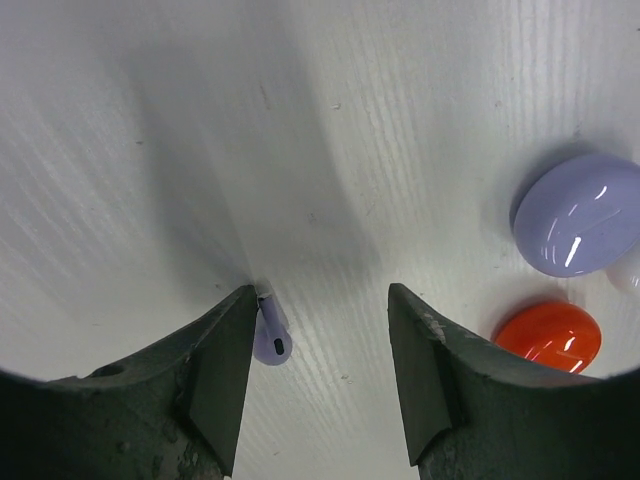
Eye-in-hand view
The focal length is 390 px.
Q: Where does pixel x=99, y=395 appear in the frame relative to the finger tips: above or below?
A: Below.
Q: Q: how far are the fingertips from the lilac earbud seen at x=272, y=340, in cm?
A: Roughly 2.8 centimeters.
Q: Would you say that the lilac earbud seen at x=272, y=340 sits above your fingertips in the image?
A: No.
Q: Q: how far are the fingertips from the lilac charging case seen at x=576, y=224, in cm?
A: Roughly 9.4 centimeters.
